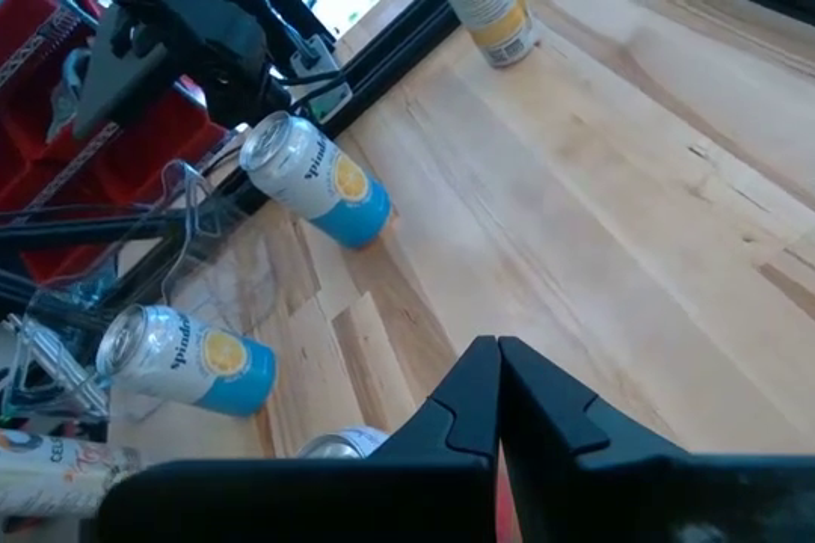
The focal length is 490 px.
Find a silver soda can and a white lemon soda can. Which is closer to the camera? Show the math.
Silver soda can: pixel (35, 475), depth ≈ 36.1 cm
White lemon soda can: pixel (501, 35), depth ≈ 43.0 cm
Compare the depths: 36.1 < 43.0
Closer to the camera: silver soda can
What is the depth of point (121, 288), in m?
0.644
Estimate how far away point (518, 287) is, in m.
0.345
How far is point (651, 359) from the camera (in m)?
0.279
